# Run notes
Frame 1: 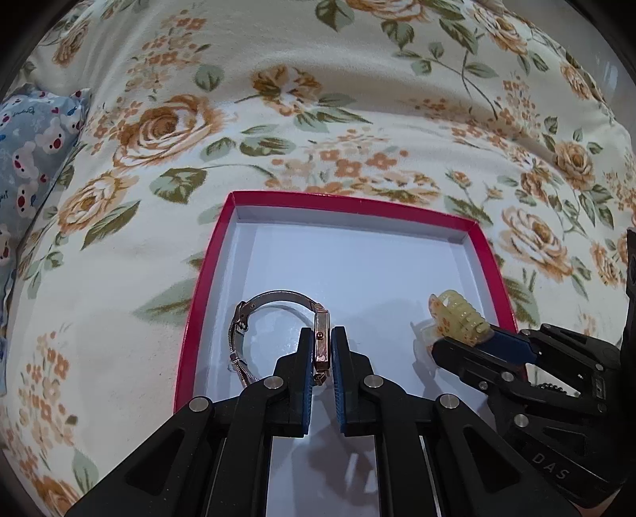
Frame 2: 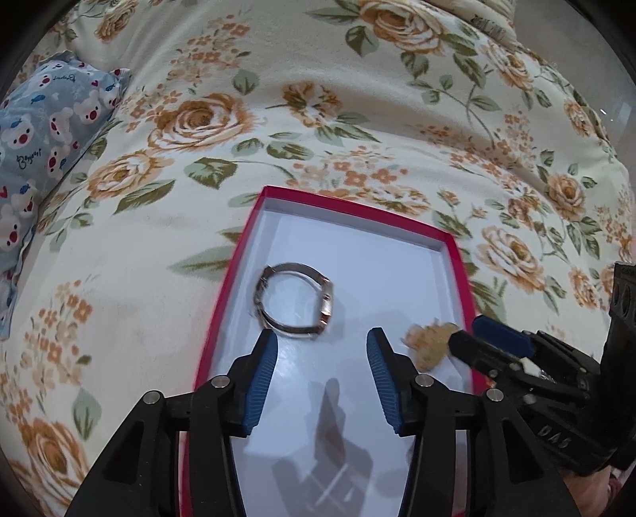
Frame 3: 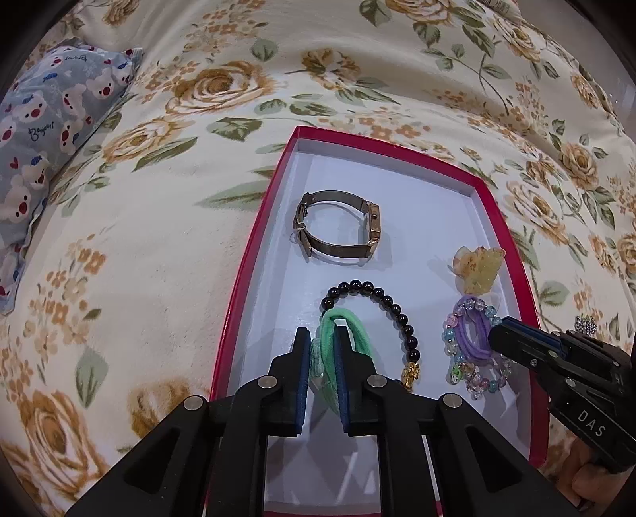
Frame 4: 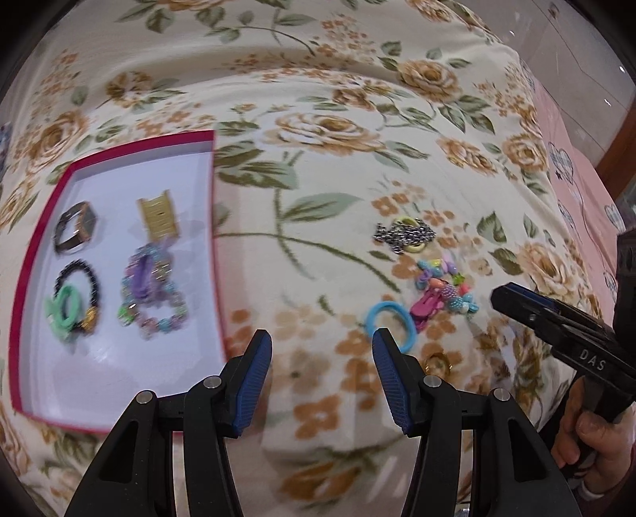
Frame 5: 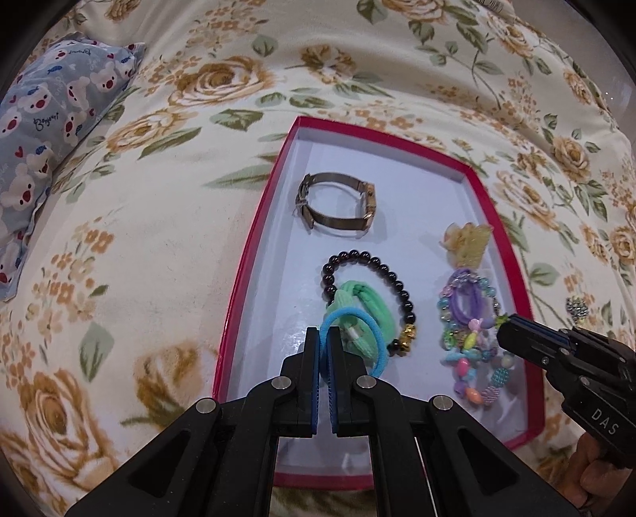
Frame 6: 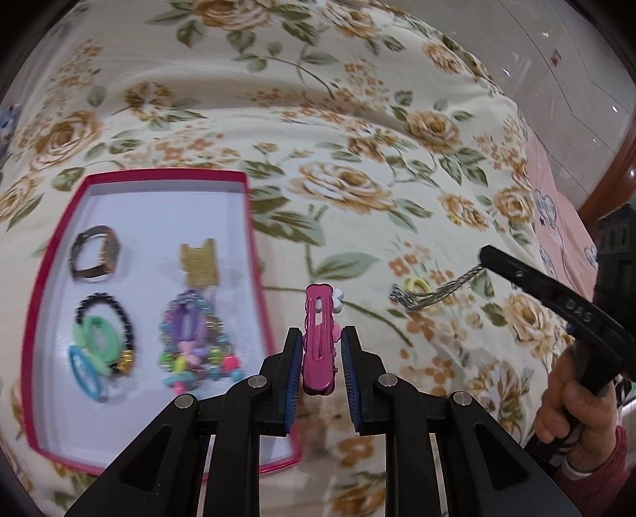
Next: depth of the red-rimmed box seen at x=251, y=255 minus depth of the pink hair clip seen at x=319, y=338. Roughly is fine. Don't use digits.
nine centimetres
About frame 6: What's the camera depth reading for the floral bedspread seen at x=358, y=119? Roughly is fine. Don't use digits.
forty-seven centimetres
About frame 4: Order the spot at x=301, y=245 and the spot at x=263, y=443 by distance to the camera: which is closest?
the spot at x=263, y=443
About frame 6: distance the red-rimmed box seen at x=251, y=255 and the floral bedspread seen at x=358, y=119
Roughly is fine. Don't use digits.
forty-five centimetres
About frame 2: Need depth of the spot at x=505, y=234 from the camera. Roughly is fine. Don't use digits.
thirty centimetres
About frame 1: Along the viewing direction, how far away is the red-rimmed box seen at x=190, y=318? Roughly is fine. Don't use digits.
twelve centimetres
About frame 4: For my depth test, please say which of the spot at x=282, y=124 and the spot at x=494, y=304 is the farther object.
the spot at x=282, y=124
